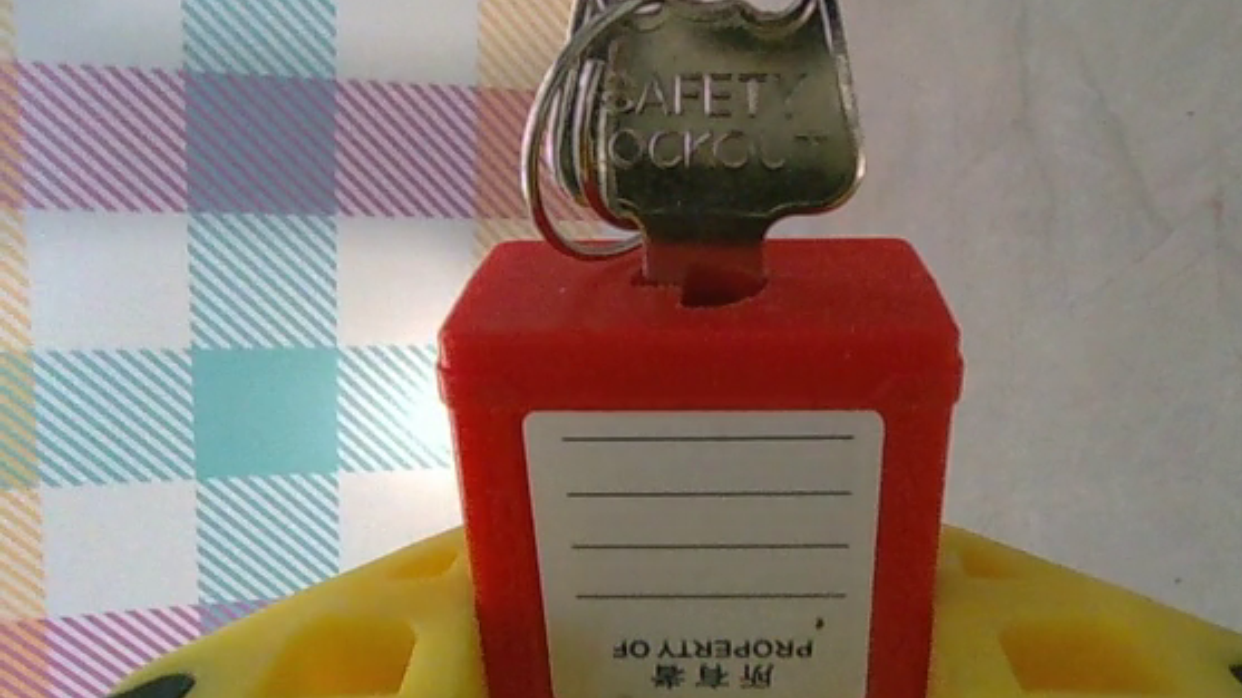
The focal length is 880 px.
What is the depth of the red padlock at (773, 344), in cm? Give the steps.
Physical size ≈ 3.7 cm
Edges: (442, 344), (957, 344)
Size in pixels = 957 − 442 = 515 px
Distance from the camera = focal length × physical size ÷ size in pixels = 880 × 3.7 ÷ 515 = 6.3 cm
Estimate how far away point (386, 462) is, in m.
0.599
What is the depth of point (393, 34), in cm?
56.2
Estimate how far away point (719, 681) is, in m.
0.072
